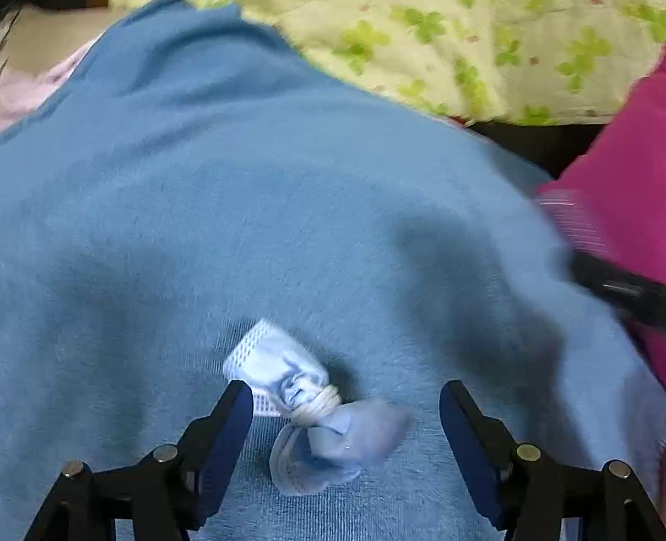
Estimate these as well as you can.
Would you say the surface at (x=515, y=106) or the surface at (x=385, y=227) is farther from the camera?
the surface at (x=515, y=106)
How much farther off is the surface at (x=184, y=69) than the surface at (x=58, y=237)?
about 169 mm
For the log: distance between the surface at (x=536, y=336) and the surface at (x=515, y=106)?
about 635 mm
